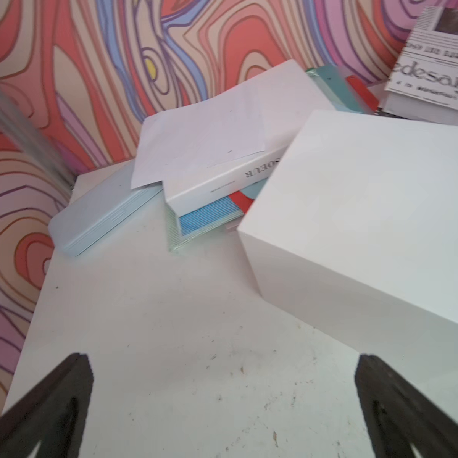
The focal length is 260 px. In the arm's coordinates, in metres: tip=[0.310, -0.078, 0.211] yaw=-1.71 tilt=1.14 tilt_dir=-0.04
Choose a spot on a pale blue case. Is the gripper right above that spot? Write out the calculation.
Pale blue case: at (105, 214)
Where the gripper would land: (279, 412)
Error right in the image: about -0.249 m
Error up in the image: about 0.250 m
Image right, in the arm's axes = (cos(yaw), sin(yaw)) = (cos(-1.71), sin(-1.71)) = (-0.139, -0.990)
Image up, in the arm's axes = (-sin(yaw), cos(yaw)) = (0.990, -0.139)
Move = error right * image right + error up * image up = -0.249 * (-0.139, -0.990) + 0.250 * (0.990, -0.139) = (0.282, 0.212) m
Goal = tip + move = (0.310, -0.078) + (0.282, 0.212) = (0.592, 0.134) m
Length of the move = sqrt(0.282^2 + 0.212^2) = 0.353 m
Lined up (within 0.02 m)? 0.353 >= 0.02, so no
